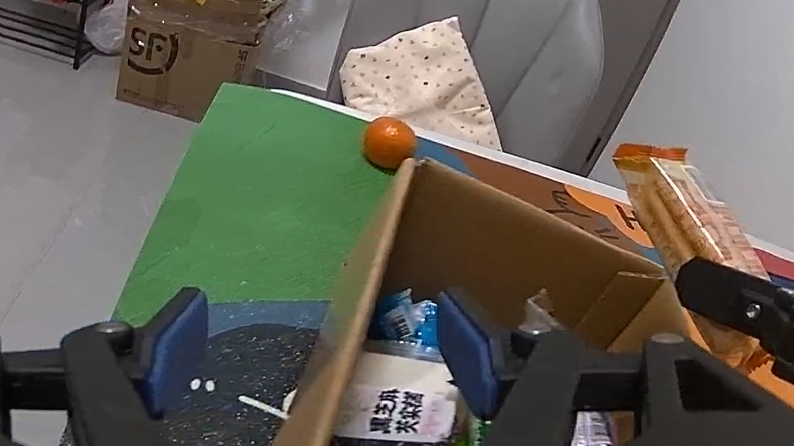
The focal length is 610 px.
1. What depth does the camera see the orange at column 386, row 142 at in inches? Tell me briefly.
19.1 inches.
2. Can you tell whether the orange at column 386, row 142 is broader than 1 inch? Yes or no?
Yes.
